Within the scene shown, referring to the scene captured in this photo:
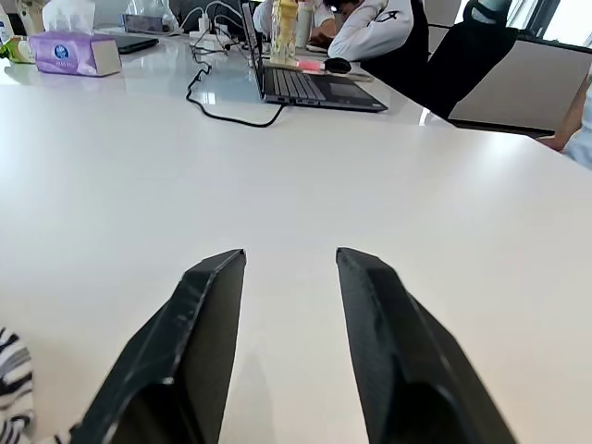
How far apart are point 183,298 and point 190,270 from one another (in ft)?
0.036

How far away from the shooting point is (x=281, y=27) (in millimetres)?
788

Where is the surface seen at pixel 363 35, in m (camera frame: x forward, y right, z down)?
(1.066, 0.257, -0.767)

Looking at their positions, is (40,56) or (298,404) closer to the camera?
(298,404)

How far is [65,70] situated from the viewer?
0.547m

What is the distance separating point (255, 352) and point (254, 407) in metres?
0.025

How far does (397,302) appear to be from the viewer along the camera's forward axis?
2.55 inches

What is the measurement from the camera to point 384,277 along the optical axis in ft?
0.233

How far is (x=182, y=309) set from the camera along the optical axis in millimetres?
63

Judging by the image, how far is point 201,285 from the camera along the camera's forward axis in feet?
0.226

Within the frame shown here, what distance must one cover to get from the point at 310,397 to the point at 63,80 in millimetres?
687

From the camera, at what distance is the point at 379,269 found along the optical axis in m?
0.074

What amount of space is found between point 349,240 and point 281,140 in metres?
0.219

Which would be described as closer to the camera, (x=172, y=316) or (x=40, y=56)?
(x=172, y=316)

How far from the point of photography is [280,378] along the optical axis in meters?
0.133

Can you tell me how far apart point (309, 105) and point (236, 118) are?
7.14 inches

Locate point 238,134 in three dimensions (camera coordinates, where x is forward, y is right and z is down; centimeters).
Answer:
(38.6, -8.0, -14.2)

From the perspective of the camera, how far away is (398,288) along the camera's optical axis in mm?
68

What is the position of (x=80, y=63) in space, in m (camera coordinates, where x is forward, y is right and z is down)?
(0.544, -0.423, -0.342)

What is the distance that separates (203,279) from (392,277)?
4.7cm

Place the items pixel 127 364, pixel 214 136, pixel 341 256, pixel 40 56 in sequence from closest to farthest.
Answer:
pixel 127 364, pixel 341 256, pixel 214 136, pixel 40 56

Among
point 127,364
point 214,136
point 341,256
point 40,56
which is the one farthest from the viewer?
point 40,56
